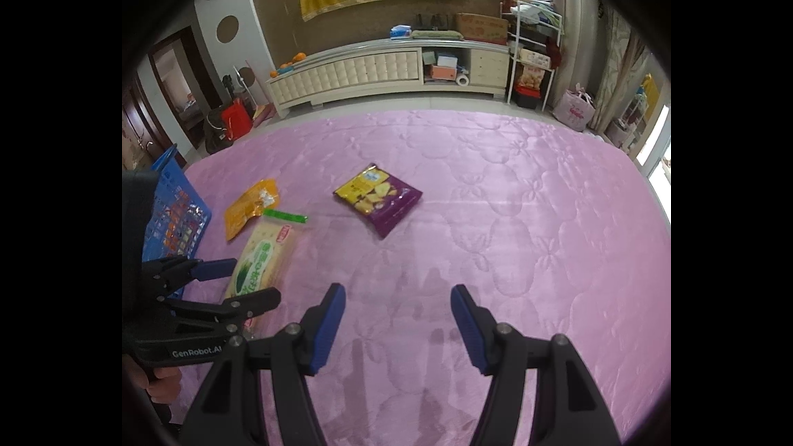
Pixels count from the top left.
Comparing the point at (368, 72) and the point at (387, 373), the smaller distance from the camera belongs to the point at (387, 373).
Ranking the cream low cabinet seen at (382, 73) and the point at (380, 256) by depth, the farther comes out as the cream low cabinet seen at (382, 73).
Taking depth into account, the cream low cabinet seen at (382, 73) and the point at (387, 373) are 142.8 cm apart.
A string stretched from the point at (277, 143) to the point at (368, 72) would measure 110.8 cm.
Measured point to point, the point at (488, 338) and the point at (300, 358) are 7.4 cm apart.
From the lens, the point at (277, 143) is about 31.0 cm away.
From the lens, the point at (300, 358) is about 6.3 cm away.
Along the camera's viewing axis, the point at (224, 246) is 21.0 cm out.
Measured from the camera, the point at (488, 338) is 7.1 cm away.
